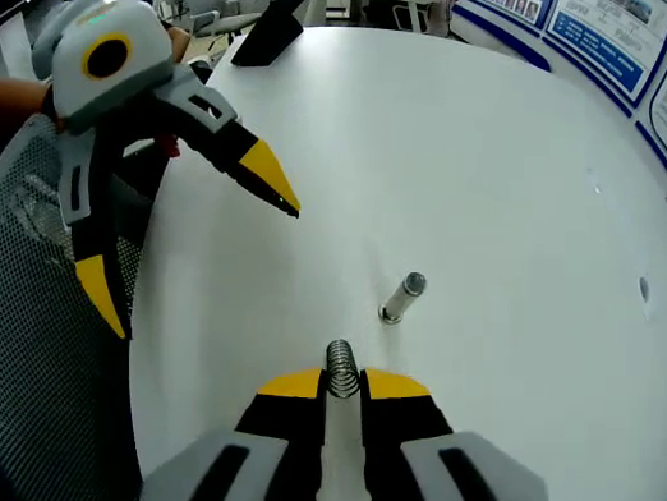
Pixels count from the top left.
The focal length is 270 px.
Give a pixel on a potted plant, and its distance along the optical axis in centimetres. not in view
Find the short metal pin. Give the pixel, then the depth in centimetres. (403, 298), 13.5 cm
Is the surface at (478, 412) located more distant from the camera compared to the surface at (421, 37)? no
